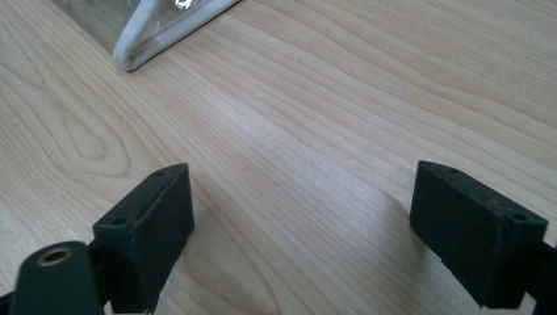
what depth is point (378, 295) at About 3.5 inches from the camera.
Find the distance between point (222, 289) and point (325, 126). It's about 2.9 inches.
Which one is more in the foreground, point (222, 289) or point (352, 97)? Going with point (222, 289).
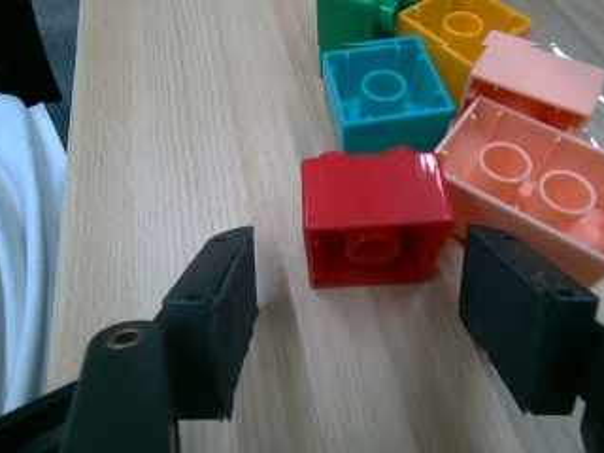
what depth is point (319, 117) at About 5.6 inches from the camera.
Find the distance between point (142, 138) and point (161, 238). It's about 1.7 inches.
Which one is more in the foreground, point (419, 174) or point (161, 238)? Going with point (419, 174).
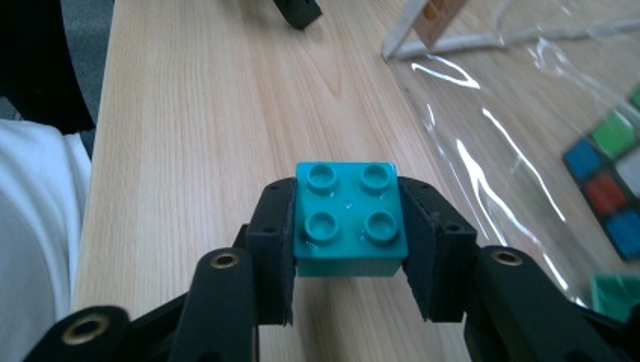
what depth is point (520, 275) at About 2.4 inches from the camera.
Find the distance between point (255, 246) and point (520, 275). It's about 2.1 inches.
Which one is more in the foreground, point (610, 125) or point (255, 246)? Going with point (255, 246).
